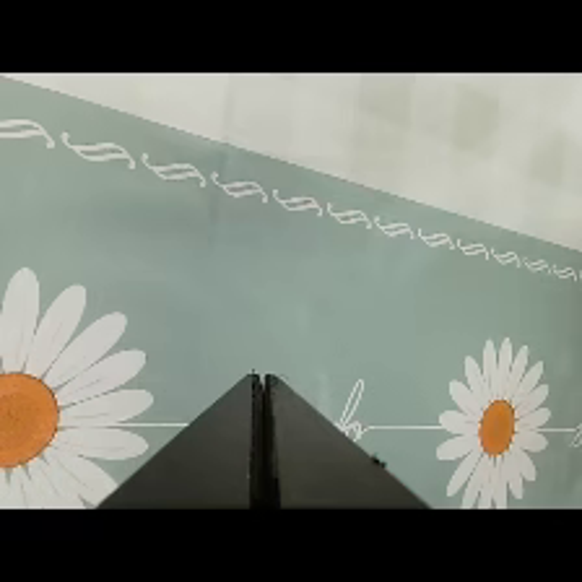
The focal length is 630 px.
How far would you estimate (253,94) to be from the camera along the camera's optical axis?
11.89 inches

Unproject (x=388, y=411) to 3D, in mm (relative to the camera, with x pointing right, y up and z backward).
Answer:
(68, -65, -365)

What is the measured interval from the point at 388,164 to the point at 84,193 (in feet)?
0.573

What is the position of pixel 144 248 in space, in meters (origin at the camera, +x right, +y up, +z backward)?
(-0.056, 0.024, -0.277)

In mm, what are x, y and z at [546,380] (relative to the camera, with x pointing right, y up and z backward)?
(200, -57, -452)

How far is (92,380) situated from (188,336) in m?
0.048

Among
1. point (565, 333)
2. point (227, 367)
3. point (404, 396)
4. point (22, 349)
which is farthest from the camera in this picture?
point (565, 333)

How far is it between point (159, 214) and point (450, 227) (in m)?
0.193

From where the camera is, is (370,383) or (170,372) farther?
(370,383)

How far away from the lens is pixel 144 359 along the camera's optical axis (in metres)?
0.280

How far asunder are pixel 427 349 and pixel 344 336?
6.7cm

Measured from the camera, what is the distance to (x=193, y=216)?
289 millimetres

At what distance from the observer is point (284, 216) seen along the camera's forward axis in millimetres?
317

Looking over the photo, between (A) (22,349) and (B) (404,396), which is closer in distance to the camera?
(A) (22,349)

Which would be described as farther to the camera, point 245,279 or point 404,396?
point 404,396

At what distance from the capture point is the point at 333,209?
334 mm

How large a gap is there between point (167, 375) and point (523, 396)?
0.896 feet

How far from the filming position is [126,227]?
0.272 metres

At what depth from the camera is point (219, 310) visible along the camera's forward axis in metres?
0.300

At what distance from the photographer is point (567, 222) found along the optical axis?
454mm

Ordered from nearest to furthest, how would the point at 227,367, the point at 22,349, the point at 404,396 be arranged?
the point at 22,349
the point at 227,367
the point at 404,396

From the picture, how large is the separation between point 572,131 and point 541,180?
0.051 meters

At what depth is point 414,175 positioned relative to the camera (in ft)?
1.200
